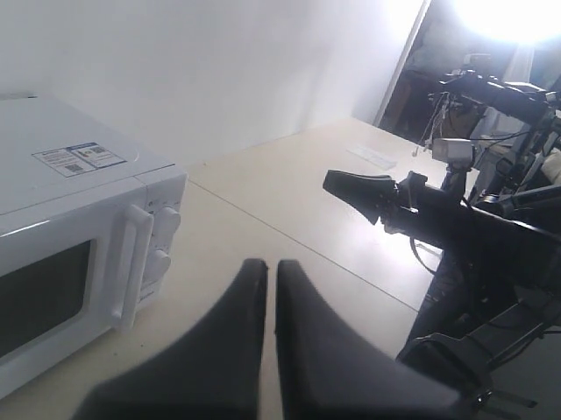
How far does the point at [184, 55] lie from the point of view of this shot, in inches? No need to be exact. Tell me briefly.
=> In camera coordinates, the point at [184, 55] has a depth of 38in.
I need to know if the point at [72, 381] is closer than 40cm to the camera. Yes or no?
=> no
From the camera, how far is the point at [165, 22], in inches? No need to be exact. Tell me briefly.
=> The point at [165, 22] is at a depth of 34in.
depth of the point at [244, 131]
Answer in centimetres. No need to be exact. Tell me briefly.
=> Along the camera's viewing axis, the point at [244, 131] is 135cm out.
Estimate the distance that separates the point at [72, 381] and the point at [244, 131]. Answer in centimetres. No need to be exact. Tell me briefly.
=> The estimated distance from the point at [244, 131] to the point at [72, 381] is 91cm.
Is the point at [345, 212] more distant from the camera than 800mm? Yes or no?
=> yes
